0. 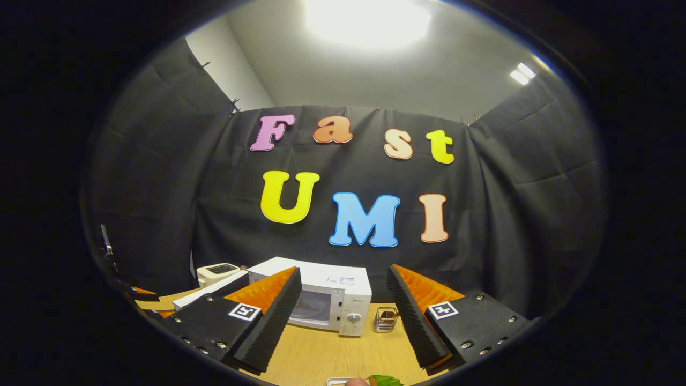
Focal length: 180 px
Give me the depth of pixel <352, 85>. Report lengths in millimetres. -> 1790 mm
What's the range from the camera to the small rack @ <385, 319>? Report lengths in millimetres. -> 452 mm
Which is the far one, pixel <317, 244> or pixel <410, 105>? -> pixel <410, 105>
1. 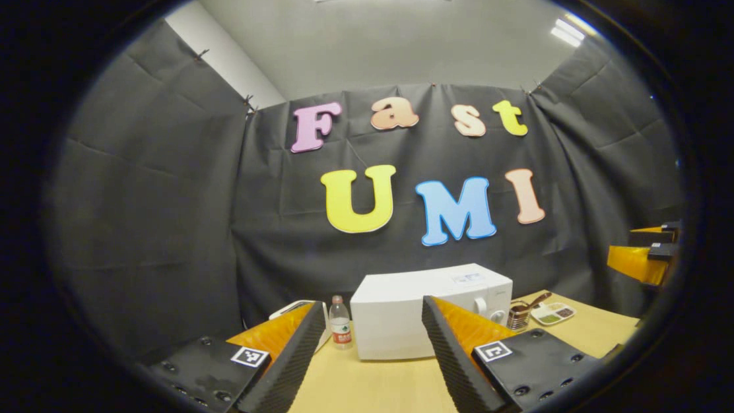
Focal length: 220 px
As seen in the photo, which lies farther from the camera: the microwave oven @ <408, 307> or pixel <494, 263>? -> pixel <494, 263>
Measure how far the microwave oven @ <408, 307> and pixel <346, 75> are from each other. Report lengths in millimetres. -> 2778 mm
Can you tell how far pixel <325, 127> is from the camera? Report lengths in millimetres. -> 1082 mm
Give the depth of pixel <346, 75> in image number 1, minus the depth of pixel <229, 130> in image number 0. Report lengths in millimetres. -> 1229 mm
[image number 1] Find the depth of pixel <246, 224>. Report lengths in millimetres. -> 929 mm
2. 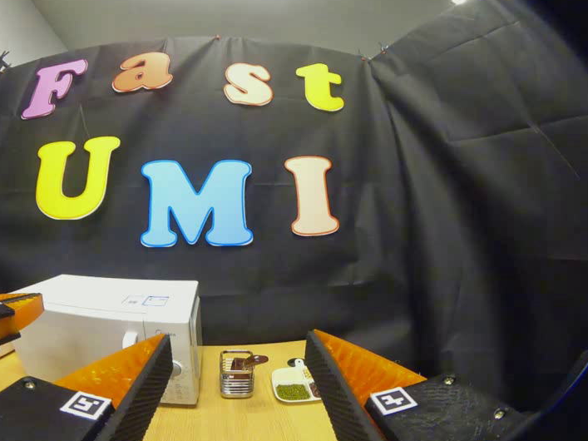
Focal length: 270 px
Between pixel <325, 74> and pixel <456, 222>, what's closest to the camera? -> pixel <456, 222>
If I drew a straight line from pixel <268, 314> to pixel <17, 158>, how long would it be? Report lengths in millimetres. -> 1102 mm
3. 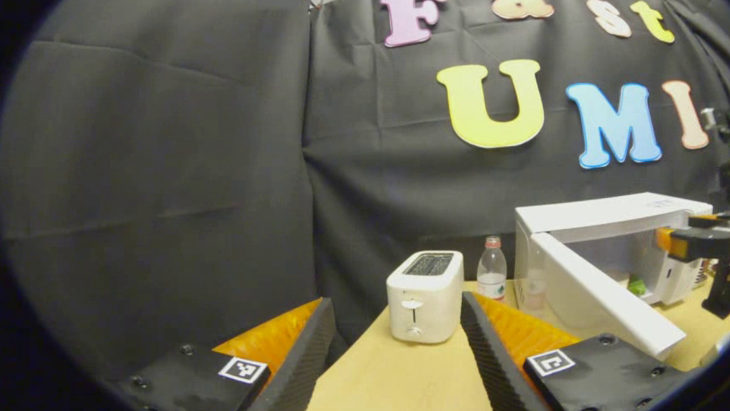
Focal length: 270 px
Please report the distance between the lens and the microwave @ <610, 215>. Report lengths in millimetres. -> 365 mm
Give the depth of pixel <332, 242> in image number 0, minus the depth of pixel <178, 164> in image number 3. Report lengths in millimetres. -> 302 mm
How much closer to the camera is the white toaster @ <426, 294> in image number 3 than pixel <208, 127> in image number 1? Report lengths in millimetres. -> 325 mm
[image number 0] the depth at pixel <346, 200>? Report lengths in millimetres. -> 870 mm
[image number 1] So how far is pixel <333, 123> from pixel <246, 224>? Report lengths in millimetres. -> 769 mm
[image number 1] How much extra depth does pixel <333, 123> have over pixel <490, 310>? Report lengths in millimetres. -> 666 mm
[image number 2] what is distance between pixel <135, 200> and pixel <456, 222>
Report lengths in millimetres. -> 998 mm
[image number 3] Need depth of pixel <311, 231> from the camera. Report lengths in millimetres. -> 907 mm
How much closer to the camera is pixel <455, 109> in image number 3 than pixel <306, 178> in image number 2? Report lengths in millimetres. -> 138 mm
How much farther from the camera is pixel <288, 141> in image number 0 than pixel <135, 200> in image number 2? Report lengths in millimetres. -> 255 mm
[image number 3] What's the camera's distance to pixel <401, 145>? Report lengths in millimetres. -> 813 mm
